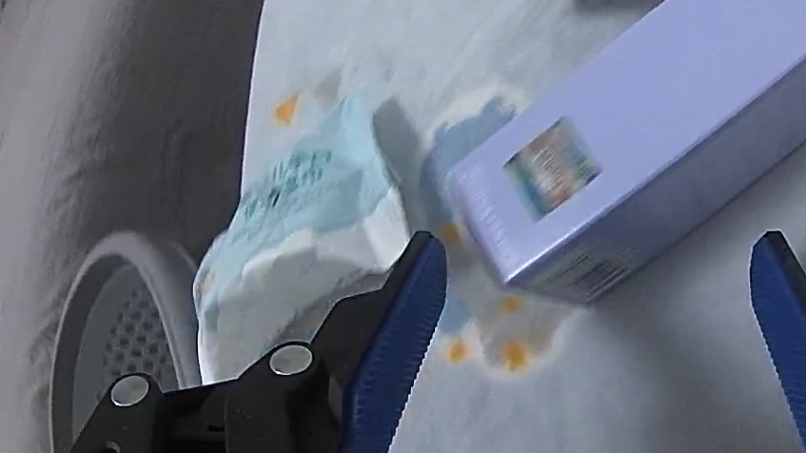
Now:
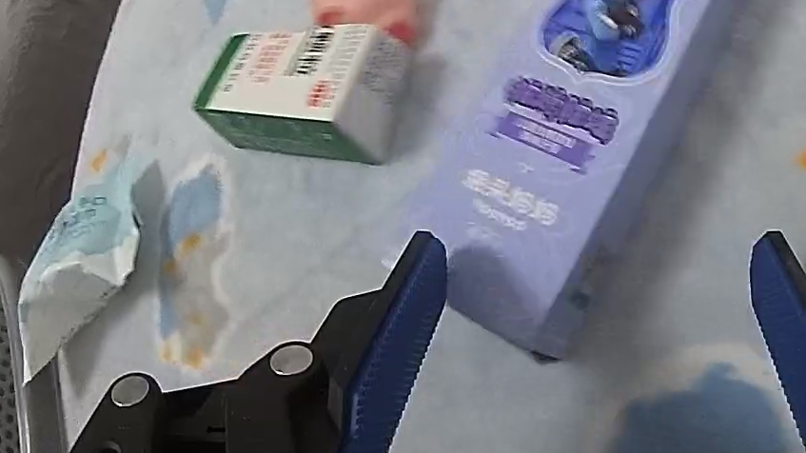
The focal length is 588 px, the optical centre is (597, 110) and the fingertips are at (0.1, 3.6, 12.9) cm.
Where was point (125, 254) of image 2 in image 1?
[383, 225]
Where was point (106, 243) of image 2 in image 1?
[348, 213]
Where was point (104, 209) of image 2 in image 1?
[333, 168]
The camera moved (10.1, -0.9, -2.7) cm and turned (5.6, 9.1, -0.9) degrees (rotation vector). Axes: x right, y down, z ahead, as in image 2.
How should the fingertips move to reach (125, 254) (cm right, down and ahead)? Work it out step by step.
Match in image 1: (383, 225)
Lens distortion: too large to triangulate
Estimated depth ≈ 17.0 cm
Right of the camera ≈ -18.6 cm
Down from the camera ≈ 5.7 cm
From the fingertips = (right, down, depth) - fingertips = (-18.6, 5.7, 17.0) - (0.1, 3.6, 12.9) = (-18.7, 2.1, 4.1) cm
Between the fingers? no
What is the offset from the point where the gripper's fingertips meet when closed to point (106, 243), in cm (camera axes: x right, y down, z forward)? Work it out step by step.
Match in image 1: (348, 213)
Lens distortion: too large to triangulate
Estimated depth ≈ 17.1 cm
Right of the camera ≈ -20.0 cm
Down from the camera ≈ 5.4 cm
From the fingertips = (right, down, depth) - fingertips = (-20.0, 5.4, 17.1) - (0.1, 3.6, 12.9) = (-20.1, 1.8, 4.2) cm
Between the fingers? no
